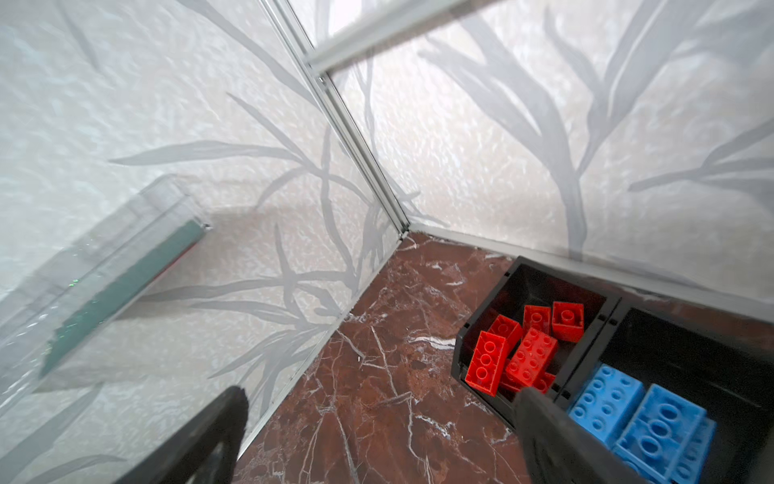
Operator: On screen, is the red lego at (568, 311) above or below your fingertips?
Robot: In the photo, the red lego at (568, 311) is above the fingertips.
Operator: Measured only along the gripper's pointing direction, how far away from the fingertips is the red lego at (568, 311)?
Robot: 21.6 cm from the fingertips.
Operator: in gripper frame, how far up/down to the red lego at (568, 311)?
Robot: In gripper coordinates, the vertical correction needed to align with the red lego at (568, 311) is 14.2 cm down.
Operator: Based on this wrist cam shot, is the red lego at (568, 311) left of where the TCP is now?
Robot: Nope
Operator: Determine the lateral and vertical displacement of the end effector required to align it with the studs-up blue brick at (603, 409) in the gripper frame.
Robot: You'd move 21.3 cm to the right and 15.9 cm down.
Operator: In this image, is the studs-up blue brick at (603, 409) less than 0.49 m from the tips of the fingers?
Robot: Yep
